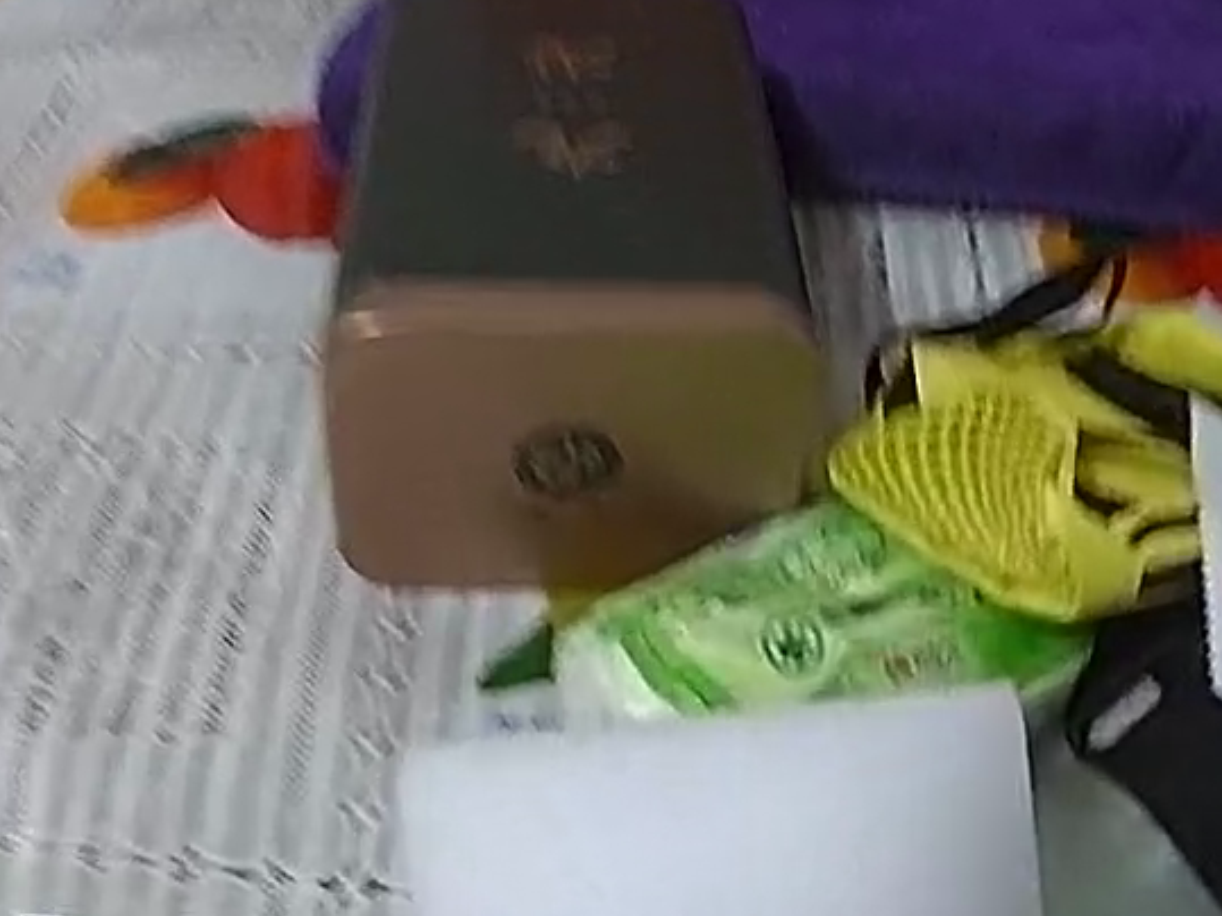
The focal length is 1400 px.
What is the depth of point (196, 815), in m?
0.21
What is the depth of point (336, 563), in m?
0.25
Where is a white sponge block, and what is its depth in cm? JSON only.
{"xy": [740, 894], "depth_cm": 16.8}
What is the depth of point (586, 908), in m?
0.17
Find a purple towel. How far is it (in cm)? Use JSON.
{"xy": [910, 10], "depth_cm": 41.2}
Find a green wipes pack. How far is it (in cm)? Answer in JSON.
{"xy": [796, 645], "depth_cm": 21.3}
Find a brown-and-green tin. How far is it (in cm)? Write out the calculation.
Pixel: (581, 282)
Edge pixels: (335, 276), (808, 297)
Apparent size = sqrt((808 - 335)^2 + (297 - 276)^2) = 473 px
Physical size: about 7.6 cm
Distance = focal length * physical size / apparent size = 1400 * 7.6 / 473 = 22.5 cm
